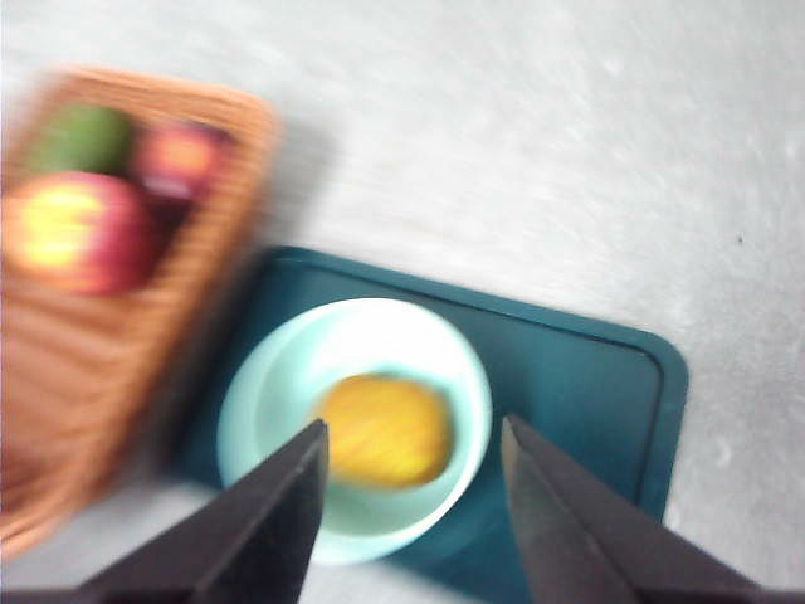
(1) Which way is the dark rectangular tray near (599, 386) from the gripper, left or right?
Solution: My answer: right.
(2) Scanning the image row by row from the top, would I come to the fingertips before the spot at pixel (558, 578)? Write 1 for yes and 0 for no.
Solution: 1.
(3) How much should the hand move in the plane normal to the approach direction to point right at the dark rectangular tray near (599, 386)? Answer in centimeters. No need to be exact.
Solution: The in-plane displacement from the gripper axis to the dark rectangular tray near (599, 386) amounts to 10 centimeters to the right and 8 centimeters down.
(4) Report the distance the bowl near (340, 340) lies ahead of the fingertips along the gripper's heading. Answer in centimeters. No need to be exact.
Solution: Roughly 18 centimeters ahead of the tips.
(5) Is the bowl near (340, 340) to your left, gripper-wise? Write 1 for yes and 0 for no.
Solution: 1
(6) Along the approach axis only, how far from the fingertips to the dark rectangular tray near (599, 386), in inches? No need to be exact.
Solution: The dark rectangular tray near (599, 386) is 6 inches ahead.
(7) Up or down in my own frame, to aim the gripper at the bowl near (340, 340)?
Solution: In the gripper frame, pointing straight at the bowl near (340, 340) requires the gripper to move down.
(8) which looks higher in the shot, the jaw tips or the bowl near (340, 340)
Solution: The bowl near (340, 340) is higher in the shot.
